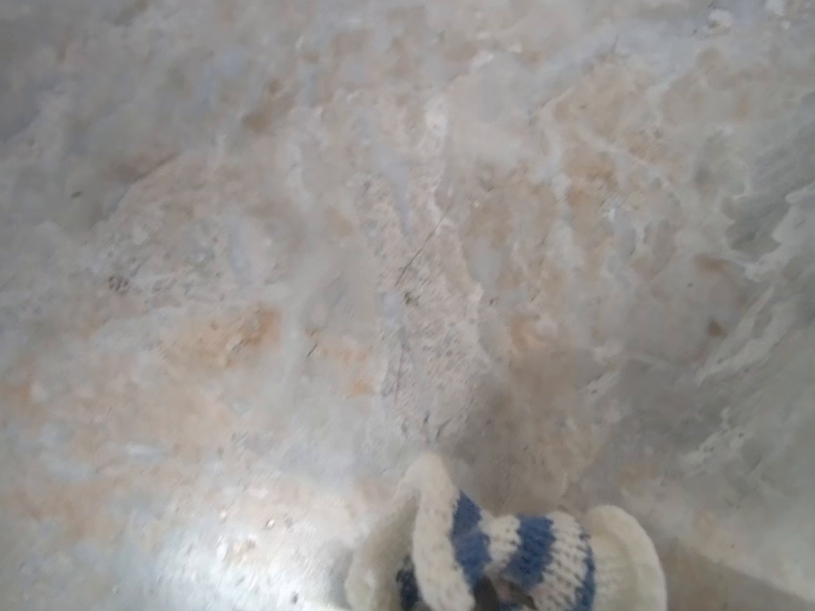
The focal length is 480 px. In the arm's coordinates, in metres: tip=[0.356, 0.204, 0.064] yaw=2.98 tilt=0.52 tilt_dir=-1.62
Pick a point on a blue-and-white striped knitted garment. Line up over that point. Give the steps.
Blue-and-white striped knitted garment: pixel (534, 559)
Where the gripper would land: (456, 522)
Error right in the picture ≈ 0.018 m
Error up in the picture ≈ 0.006 m, after correcting for the viewing angle (in raw pixels, the point is below the landing spot)
Picture right, in the arm's axes = (cos(yaw), sin(yaw)) = (cos(2.98), sin(2.98)) = (-0.987, 0.161)
Picture up, in the arm's axes = (-sin(yaw), cos(yaw)) = (-0.161, -0.987)
Move = error right · picture right + error up · picture up = 0.018 · (-0.987, 0.161) + 0.006 · (-0.161, -0.987) = (-0.019, -0.003) m
Target = tip + move = (0.356, 0.204) + (-0.019, -0.003) = (0.337, 0.201) m
Length of the move = √((-0.019)² + (-0.003)²) = 0.019 m
Lined up before moving (within 0.02 m)? 0.019 < 0.02, so yes
